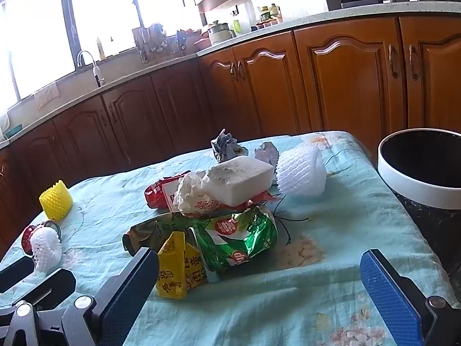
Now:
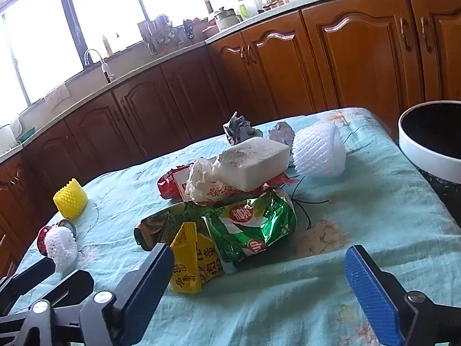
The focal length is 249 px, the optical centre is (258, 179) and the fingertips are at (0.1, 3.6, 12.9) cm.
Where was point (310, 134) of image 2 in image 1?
[293, 156]
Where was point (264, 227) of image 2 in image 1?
[247, 240]
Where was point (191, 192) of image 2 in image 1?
[179, 204]
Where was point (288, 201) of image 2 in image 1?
[271, 217]
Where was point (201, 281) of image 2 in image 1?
[187, 288]
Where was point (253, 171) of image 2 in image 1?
[239, 188]
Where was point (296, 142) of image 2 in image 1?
[280, 163]
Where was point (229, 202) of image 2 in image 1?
[215, 215]
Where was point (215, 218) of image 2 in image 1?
[201, 230]
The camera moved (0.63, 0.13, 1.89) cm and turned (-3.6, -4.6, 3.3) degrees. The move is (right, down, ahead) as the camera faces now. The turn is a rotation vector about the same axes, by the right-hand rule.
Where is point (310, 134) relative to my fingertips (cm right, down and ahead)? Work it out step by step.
Match in image 1: (293, 156)
Lens distortion: small
Without the rotation = (293, 156) rotated by (3.6, 4.6, -3.3) degrees = (312, 137)
Disparity in y = 137 - 134 = 3 px, too small to triangulate
Depth: about 28.8 cm
Right of the camera = (x - centre x) * depth / focal length = (310 - 258) * 28.8 / 249 = 6.0 cm
Down from the camera = (y - centre y) * depth / focal length = (134 - 179) * 28.8 / 249 = -5.2 cm
Offset = (right, down, depth) - fingertips = (6.0, -5.2, 28.8) - (0.1, 3.6, 12.9) = (5.9, -8.8, 15.9) cm
Is that point where the fingertips would close? no
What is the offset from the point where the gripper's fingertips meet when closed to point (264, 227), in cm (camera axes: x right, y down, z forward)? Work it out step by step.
Match in image 1: (247, 240)
Lens distortion: small
Without the rotation = (247, 240) rotated by (3.6, 4.6, -3.3) degrees = (270, 224)
Disparity in x = 270 - 264 = 6 px, too small to triangulate
Depth: about 22.2 cm
Right of the camera = (x - centre x) * depth / focal length = (264 - 258) * 22.2 / 249 = 0.5 cm
Down from the camera = (y - centre y) * depth / focal length = (227 - 179) * 22.2 / 249 = 4.3 cm
Offset = (right, down, depth) - fingertips = (0.5, 4.3, 22.2) - (0.1, 3.6, 12.9) = (0.4, 0.7, 9.3) cm
Is that point where the fingertips would close? no
